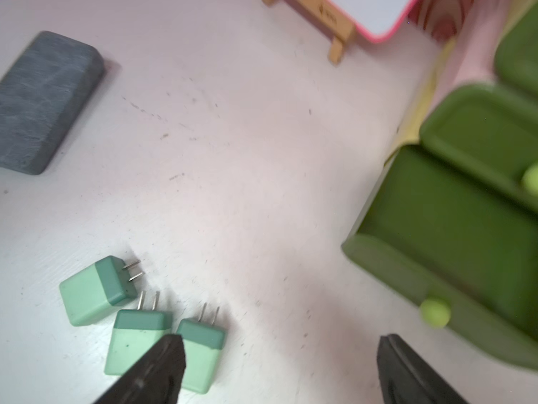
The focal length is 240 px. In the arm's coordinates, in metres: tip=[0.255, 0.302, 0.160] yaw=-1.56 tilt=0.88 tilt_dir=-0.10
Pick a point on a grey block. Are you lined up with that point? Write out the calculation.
Grey block: at (28, 103)
Spot straight below the gripper: (267, 334)
Offset right in the picture ≈ -0.275 m
Offset up in the picture ≈ 0.213 m
Picture right, in the arm's axes = (cos(yaw), sin(yaw)) = (cos(-1.56), sin(-1.56)) = (0.011, -1.000)
Picture up, in the arm's axes = (-sin(yaw), cos(yaw)) = (1.000, 0.011)
Move = offset right × picture right + offset up × picture up = -0.275 × (0.011, -1.000) + 0.213 × (1.000, 0.011) = (0.210, 0.277) m
Goal = tip + move = (0.255, 0.302) + (0.210, 0.277) = (0.465, 0.579) m
Distance to move = √(0.210² + 0.277²) = 0.348 m
Lined up (within 0.02 m)? 0.348 ≥ 0.02, so no
